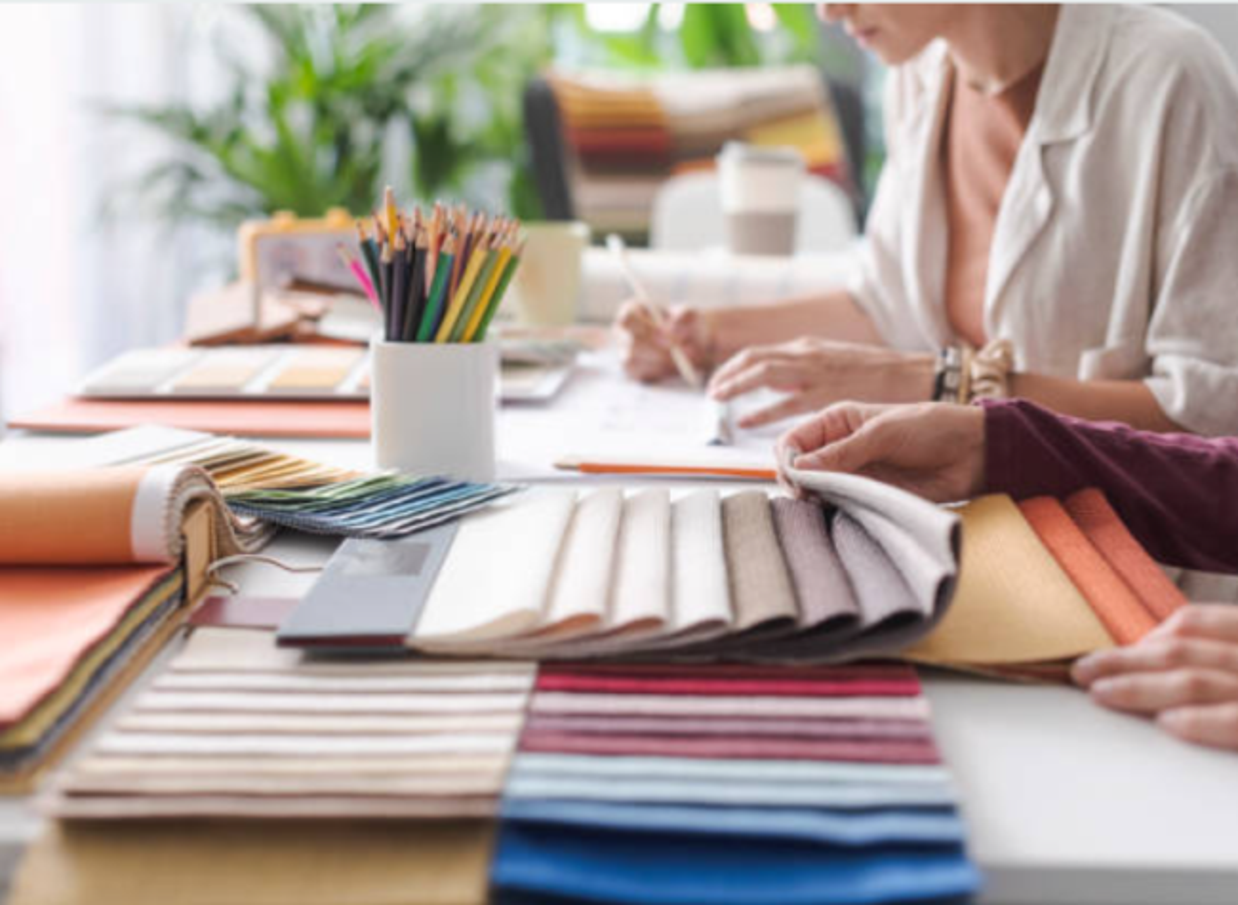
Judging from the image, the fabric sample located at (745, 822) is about 20.0 centimeters long.
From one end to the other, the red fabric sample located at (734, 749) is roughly 19.4 centimeters.
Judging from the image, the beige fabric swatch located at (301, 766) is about 19.3 centimeters long.
